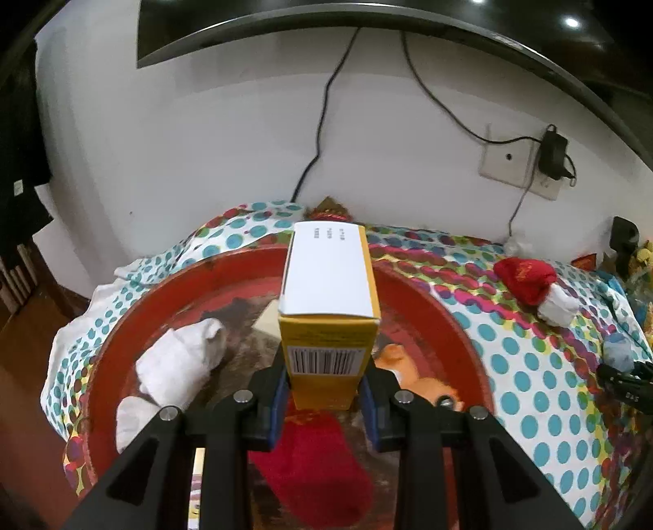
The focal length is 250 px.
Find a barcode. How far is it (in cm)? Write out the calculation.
Location: (320, 361)
Endpoints: (290, 359), (361, 362)
Span in the image = √((361 - 290)² + (362 - 359)²) = 71 px
Real span ≈ 2.4 cm
Distance = focal length · real span / span in the image = 250 · 2.4 / 71 = 8.5 cm
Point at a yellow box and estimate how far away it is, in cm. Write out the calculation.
Location: (329, 313)
Endpoints: (279, 315), (380, 315)
Span in the image = 380 - 279 = 101 px
Real span ≈ 2.8 cm
Distance = focal length · real span / span in the image = 250 · 2.8 / 101 = 6.9 cm
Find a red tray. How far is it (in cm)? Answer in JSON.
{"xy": [218, 285], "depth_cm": 26.3}
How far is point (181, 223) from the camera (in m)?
0.476
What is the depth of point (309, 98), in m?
0.288
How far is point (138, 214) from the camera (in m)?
0.479
